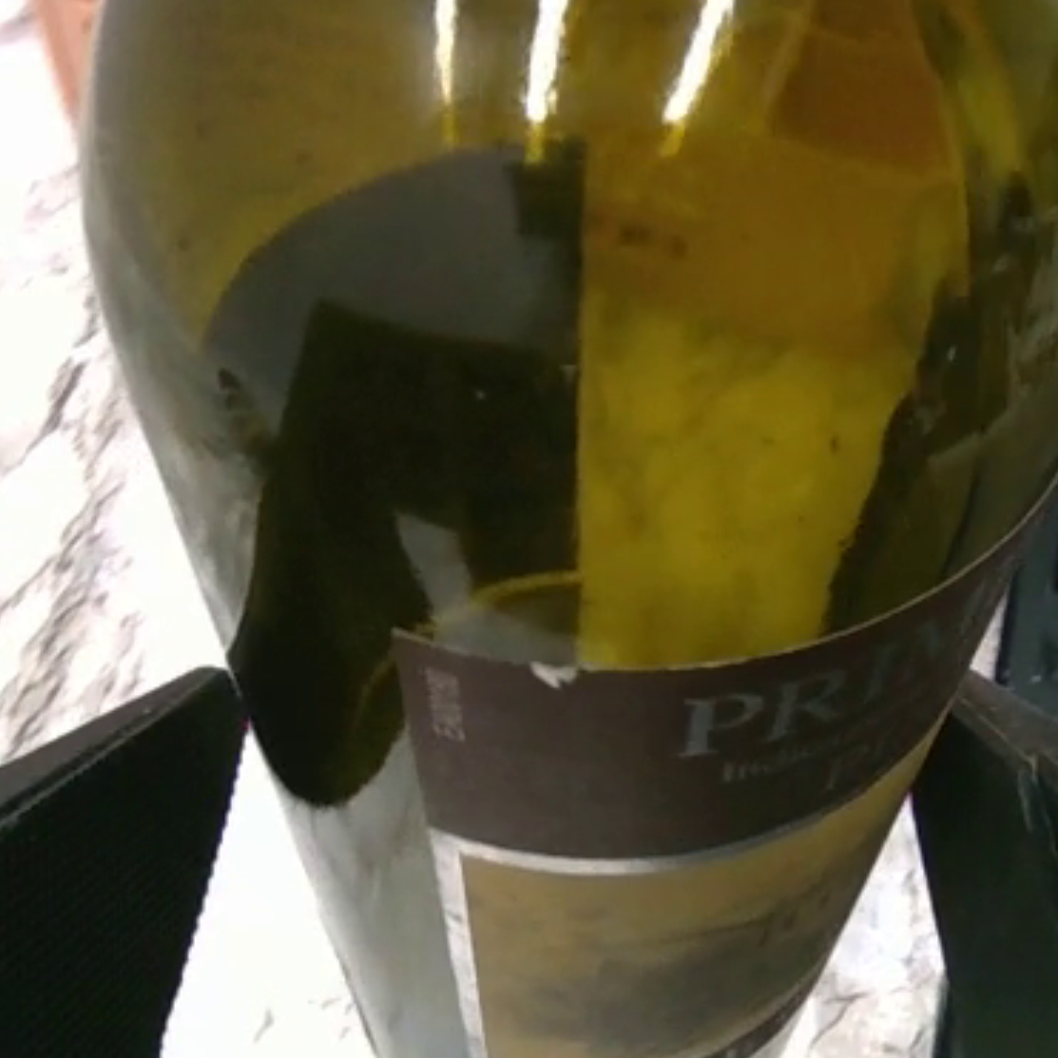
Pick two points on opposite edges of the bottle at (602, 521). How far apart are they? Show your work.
True span ≈ 6.3 cm
Edges: (181, 521), (1028, 521)
Apparent span = 1028 − 181 = 847 px
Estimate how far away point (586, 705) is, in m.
0.086
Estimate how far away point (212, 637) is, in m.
0.352
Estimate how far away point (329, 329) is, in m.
0.074
